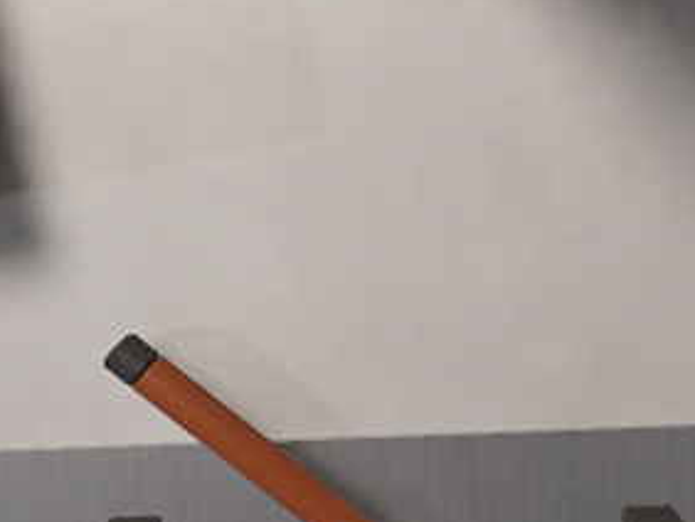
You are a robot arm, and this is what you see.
What's the depth of the pen at (255, 456) in this frame?
a. 0.83 m
b. 0.51 m
c. 0.32 m
d. 0.20 m
d

Between pixel (198, 11) and pixel (316, 449), how far is it?
a. 0.07 m
b. 0.12 m
c. 0.04 m
d. 0.02 m
b

Say the depth of pixel (316, 449).
a. 0.21 m
b. 0.45 m
a

So how far is pixel (600, 395) from the pen at (255, 456)?
a. 0.13 m
b. 0.19 m
c. 0.28 m
d. 0.09 m
d

I want to know how far pixel (198, 11) is from the camera.
a. 0.19 m
b. 0.36 m
c. 0.68 m
d. 1.27 m
a

What's the range from the camera to pixel (600, 395)?
a. 0.38 m
b. 0.20 m
b

How far is pixel (301, 45) located from pixel (338, 407)?
a. 0.09 m
b. 0.06 m
a

